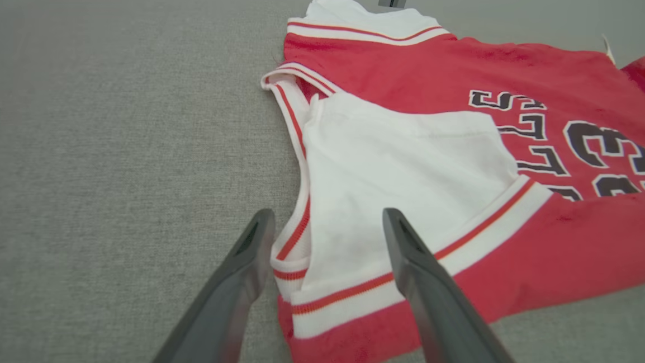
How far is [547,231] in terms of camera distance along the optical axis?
0.14 meters

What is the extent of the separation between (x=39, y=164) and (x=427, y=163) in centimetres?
21.5

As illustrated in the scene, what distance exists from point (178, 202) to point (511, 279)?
0.17 metres

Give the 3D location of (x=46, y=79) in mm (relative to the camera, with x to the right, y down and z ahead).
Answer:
(-194, -72, 197)

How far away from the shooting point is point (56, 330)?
107 millimetres

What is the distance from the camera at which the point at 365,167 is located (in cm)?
15.5

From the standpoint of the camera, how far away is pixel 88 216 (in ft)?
0.44

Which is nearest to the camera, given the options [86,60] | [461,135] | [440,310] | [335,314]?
[440,310]

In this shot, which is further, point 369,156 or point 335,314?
point 369,156

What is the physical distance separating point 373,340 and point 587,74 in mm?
327

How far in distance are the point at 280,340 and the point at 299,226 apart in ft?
0.17

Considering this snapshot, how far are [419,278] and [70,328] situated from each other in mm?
137

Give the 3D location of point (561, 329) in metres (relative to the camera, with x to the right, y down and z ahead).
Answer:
(0.121, 0.075, 0.125)

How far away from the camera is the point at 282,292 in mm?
119

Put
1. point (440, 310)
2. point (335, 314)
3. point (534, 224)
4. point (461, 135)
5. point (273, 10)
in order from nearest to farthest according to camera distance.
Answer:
point (440, 310) → point (335, 314) → point (534, 224) → point (461, 135) → point (273, 10)

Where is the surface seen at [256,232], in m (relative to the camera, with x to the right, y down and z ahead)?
(-0.021, 0.017, 0.091)

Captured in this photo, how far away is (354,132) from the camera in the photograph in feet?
0.55

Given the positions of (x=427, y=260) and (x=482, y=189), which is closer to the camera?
(x=427, y=260)

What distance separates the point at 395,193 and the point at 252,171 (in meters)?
0.08

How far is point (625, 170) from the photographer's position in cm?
18.2

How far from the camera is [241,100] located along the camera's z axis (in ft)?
0.63

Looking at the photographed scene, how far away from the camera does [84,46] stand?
8.91 inches

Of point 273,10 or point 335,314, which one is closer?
point 335,314
